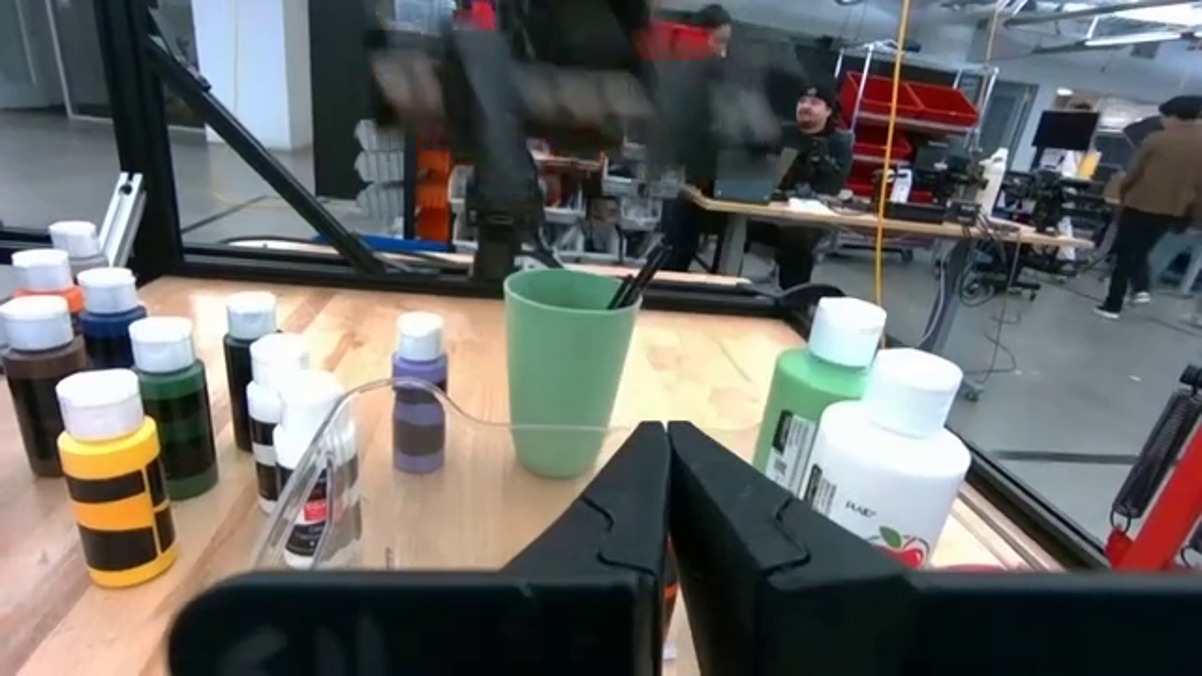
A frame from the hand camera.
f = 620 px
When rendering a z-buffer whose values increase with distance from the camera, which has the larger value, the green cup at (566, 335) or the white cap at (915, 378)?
the green cup

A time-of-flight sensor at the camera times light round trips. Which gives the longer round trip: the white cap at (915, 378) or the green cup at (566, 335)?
the green cup

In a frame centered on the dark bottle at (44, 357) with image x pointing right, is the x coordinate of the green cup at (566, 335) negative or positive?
positive

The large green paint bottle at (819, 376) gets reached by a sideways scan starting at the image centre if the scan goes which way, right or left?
right

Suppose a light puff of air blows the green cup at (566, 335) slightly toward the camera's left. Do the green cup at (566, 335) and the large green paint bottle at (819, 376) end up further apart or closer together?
further apart

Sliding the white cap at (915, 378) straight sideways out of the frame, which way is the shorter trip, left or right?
right

